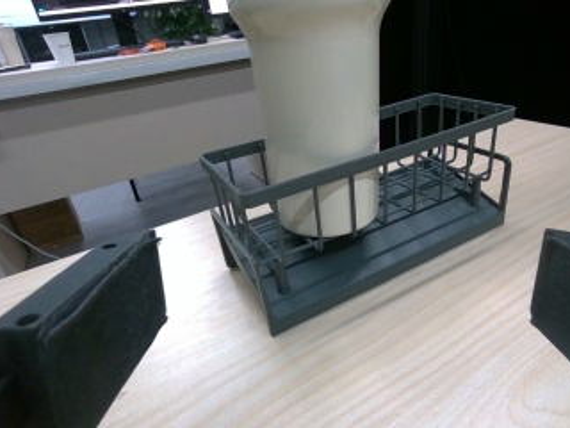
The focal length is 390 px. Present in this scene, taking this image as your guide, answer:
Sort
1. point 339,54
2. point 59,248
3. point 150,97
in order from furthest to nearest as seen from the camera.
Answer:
point 59,248
point 150,97
point 339,54

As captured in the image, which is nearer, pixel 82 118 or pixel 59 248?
pixel 82 118

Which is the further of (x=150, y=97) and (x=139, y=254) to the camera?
(x=150, y=97)

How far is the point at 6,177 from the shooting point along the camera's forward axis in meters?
1.330

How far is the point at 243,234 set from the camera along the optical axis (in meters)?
0.261

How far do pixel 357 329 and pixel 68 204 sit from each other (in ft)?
5.980

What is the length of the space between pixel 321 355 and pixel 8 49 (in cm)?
167.7

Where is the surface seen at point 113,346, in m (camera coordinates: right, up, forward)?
(-0.032, -0.025, 0.075)

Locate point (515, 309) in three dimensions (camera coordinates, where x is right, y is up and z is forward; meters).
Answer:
(0.151, -0.062, 0.239)

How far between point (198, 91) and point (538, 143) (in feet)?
4.079

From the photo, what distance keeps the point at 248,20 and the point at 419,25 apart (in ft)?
4.319

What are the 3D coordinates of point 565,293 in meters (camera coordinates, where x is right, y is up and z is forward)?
(0.061, -0.017, 0.079)

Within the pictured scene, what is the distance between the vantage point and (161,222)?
1.862 meters

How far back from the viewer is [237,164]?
94.37 inches

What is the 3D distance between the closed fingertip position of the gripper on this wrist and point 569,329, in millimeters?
56

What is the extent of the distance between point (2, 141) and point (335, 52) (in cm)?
142.4

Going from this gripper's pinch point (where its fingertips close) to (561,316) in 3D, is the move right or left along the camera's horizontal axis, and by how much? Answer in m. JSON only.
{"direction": "right", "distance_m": 0.042}

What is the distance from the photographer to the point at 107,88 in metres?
1.346

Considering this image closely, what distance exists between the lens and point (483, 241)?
310 mm

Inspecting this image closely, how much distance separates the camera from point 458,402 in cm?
19.1

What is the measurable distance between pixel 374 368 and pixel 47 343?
0.635 feet

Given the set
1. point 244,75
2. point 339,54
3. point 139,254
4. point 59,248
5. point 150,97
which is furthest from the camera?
point 59,248

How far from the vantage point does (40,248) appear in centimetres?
175.9

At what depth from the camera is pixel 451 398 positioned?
0.632 ft

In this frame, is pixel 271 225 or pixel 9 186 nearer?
pixel 271 225

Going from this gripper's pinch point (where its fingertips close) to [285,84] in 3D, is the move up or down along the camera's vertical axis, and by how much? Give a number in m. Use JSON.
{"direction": "up", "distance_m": 0.079}

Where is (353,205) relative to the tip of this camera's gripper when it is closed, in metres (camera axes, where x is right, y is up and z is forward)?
(0.025, 0.012, 0.137)
